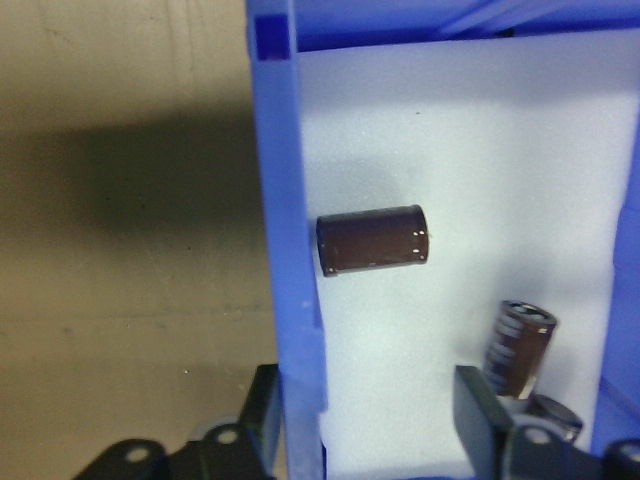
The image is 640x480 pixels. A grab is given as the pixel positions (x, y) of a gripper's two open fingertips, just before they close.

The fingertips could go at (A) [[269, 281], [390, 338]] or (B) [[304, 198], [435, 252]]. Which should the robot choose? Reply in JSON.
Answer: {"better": "B", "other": "misses"}

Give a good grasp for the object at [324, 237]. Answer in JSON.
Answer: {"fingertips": [[362, 186], [373, 276]]}

